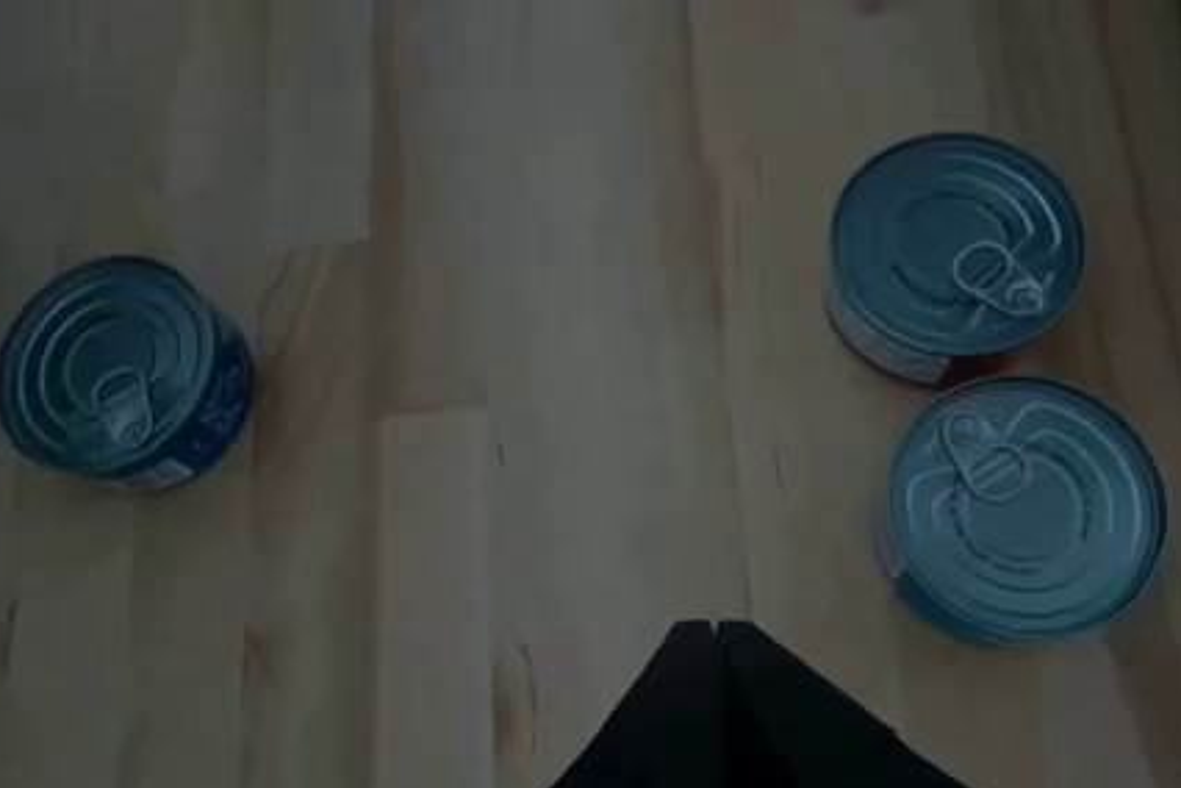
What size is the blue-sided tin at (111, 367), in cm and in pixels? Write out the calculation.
Actual size ~ 8.9 cm
Edges: (8, 336), (247, 408)
Apparent size = sqrt((247 - 8)**2 + (408 - 336)**2) = 250 px
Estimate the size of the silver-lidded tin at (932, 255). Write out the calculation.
Actual size ~ 8.8 cm
Edges: (825, 300), (1071, 199)
Apparent size = sqrt((1071 - 825)**2 + (300 - 199)**2) = 266 px
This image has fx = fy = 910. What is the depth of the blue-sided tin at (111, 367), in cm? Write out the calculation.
Distance from the camera = focal length * actual size / apparent size = 910 * 8.9 / 250 = 32.4 cm
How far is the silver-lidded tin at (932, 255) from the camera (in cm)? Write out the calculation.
Distance from the camera = focal length * actual size / apparent size = 910 * 8.8 / 266 = 30.1 cm
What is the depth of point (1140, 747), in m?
0.289
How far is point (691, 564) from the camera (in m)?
0.319
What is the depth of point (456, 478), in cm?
33.5
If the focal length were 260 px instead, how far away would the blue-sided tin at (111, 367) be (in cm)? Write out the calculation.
Distance from the camera = focal length * actual size / apparent size = 260 * 8.9 / 250 = 9.3 cm
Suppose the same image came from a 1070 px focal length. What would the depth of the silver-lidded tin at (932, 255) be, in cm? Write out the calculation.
Distance from the camera = focal length * actual size / apparent size = 1070 * 8.8 / 266 = 35.4 cm
